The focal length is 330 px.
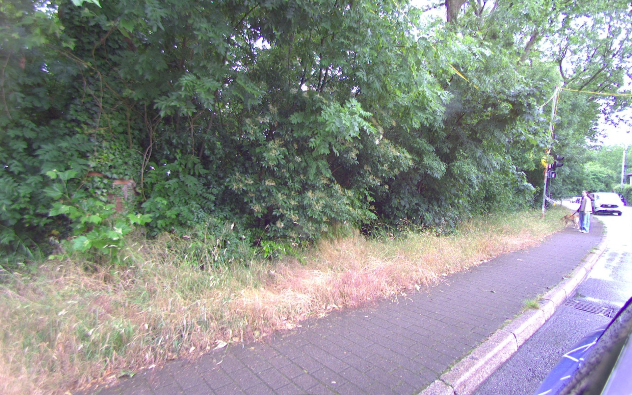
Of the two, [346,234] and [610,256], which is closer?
[346,234]

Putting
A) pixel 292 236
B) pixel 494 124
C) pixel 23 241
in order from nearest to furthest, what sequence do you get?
pixel 23 241
pixel 292 236
pixel 494 124

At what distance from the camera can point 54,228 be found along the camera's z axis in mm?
3695

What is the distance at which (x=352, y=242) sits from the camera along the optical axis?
668cm

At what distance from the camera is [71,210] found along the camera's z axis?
365 centimetres

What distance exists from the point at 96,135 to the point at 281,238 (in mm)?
2824

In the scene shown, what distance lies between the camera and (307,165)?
17.0 feet

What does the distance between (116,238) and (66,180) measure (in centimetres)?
131

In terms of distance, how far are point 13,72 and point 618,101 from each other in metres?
28.2

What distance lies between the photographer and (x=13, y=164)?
11.0 feet

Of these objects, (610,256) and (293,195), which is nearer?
(293,195)

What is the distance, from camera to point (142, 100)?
154 inches

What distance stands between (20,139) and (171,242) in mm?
1840

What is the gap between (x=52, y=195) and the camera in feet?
10.7

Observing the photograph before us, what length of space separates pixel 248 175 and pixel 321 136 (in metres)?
1.37

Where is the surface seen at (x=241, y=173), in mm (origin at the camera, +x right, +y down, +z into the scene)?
(-1046, -290, 4866)

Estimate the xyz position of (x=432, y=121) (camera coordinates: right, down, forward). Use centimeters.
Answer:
(252, -145, 680)

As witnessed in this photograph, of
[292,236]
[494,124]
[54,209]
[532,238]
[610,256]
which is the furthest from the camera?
[532,238]

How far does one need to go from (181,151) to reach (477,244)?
19.9 ft

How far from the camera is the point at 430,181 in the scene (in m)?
9.00

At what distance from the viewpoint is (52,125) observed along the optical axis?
150 inches

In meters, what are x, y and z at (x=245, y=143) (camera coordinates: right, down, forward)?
(-1.00, -0.73, 4.92)

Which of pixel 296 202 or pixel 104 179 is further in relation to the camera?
pixel 296 202
